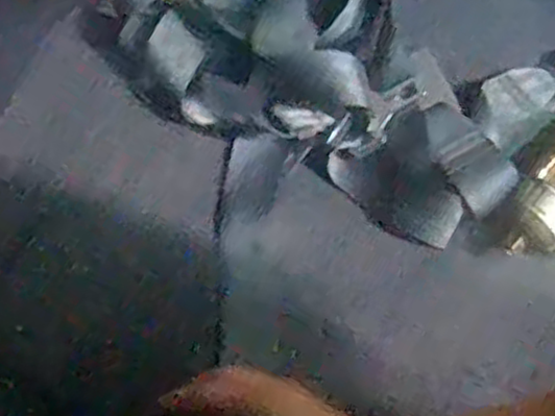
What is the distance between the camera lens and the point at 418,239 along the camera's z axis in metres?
0.64

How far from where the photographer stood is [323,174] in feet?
2.18

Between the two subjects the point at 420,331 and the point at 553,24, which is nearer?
the point at 420,331

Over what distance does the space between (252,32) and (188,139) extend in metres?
0.11

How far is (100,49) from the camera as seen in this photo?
689mm

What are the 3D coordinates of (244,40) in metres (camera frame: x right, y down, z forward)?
(-0.028, -0.147, 0.689)

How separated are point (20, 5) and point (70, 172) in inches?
5.56

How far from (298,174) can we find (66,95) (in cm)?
20.5

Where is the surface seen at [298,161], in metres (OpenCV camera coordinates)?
(0.019, -0.040, 0.666)

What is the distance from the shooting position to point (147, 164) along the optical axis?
0.68 meters

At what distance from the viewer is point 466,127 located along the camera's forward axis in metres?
0.63

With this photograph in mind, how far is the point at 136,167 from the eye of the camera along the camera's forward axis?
0.68 m

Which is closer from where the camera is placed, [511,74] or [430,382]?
[430,382]

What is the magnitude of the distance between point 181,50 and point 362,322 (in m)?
0.28

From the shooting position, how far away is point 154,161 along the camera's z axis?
2.238 feet

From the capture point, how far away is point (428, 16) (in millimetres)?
690

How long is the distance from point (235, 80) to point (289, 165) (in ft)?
0.29

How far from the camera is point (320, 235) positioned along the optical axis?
64.3cm

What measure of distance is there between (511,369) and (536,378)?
2.0cm

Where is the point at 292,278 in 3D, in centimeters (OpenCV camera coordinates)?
(1.3, 5.7, 63.2)

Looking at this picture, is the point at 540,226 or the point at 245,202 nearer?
the point at 540,226
